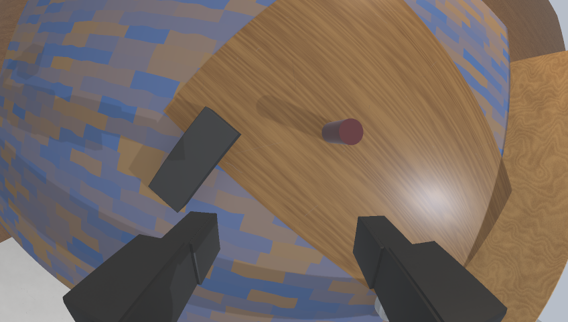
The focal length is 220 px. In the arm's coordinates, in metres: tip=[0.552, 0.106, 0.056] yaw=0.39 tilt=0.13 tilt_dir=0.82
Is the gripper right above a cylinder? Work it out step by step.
Cylinder: at (343, 131)
Where the gripper would land: (274, 185)
Gap right in the image: about 0.056 m
Gap up in the image: about 0.059 m
Image right, in the arm's axes = (cos(yaw), sin(yaw)) = (cos(0.39), sin(0.39)) = (0.925, 0.380)
Image up, in the arm's axes = (-sin(yaw), cos(yaw)) = (-0.380, 0.925)
Move = gap right * image right + gap up * image up = 0.056 * (0.925, 0.380) + 0.059 * (-0.380, 0.925) = (0.029, 0.076) m
New position = tip + move = (0.552, 0.106) + (0.029, 0.076) = (0.581, 0.182) m
Length of the move = sqrt(0.029^2 + 0.076^2) = 0.081 m
Lined up (within 0.02 m)? 0.081 >= 0.02, so no
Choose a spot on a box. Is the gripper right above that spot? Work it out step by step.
Box: at (193, 158)
Where the gripper would land: (274, 185)
Gap right in the image: about -0.080 m
Gap up in the image: about 0.033 m
Image right, in the arm's axes = (cos(yaw), sin(yaw)) = (cos(0.39), sin(0.39)) = (0.925, 0.380)
Image up, in the arm's axes = (-sin(yaw), cos(yaw)) = (-0.380, 0.925)
Move = gap right * image right + gap up * image up = -0.080 * (0.925, 0.380) + 0.033 * (-0.380, 0.925) = (-0.087, 0.000) m
New position = tip + move = (0.552, 0.106) + (-0.087, 0.000) = (0.465, 0.106) m
Length of the move = sqrt((-0.087)^2 + 0.000^2) = 0.087 m
Lined up (within 0.02 m)? 0.087 >= 0.02, so no
